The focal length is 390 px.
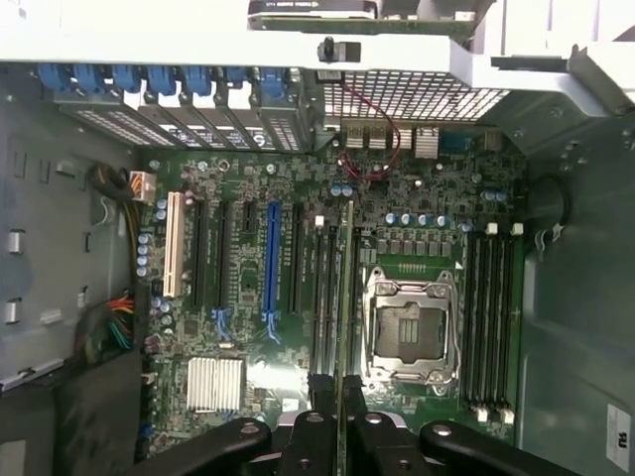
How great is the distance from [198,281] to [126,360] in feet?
0.26

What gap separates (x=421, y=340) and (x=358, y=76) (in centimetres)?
21.0

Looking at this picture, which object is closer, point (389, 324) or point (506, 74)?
point (506, 74)

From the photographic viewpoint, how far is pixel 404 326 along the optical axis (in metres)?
0.32

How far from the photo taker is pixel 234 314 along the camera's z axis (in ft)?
1.08

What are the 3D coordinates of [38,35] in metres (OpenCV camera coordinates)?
(-0.131, -0.098, 0.182)

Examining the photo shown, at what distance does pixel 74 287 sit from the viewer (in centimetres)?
26.5

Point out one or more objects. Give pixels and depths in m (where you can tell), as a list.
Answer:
- empty CPU socket (409, 331): 0.319 m
- ram (344, 297)

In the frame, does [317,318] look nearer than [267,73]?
No

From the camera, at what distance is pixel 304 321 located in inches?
12.81

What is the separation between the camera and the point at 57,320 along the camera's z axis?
0.25 meters

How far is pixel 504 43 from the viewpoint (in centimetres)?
34.1

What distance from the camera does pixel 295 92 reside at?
219mm

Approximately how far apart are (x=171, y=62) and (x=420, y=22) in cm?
17.3

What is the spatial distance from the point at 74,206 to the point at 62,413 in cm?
12.9

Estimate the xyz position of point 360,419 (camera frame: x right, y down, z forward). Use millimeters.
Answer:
(11, 46, 101)

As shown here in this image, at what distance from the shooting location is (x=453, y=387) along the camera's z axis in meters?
0.32

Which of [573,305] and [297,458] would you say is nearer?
[297,458]
